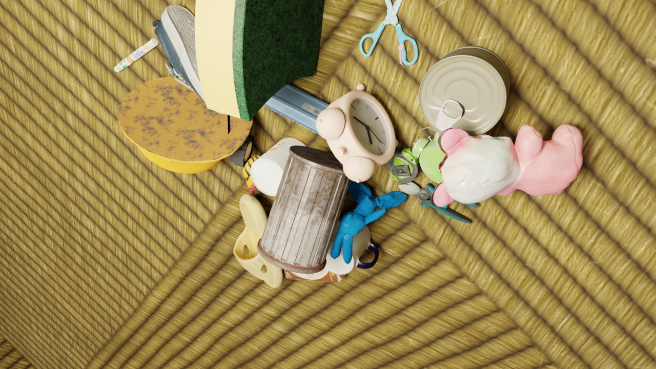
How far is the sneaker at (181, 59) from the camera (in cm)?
90.9
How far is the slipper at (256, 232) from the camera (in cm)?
105.5
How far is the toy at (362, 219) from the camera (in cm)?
87.6
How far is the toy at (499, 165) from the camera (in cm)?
71.1
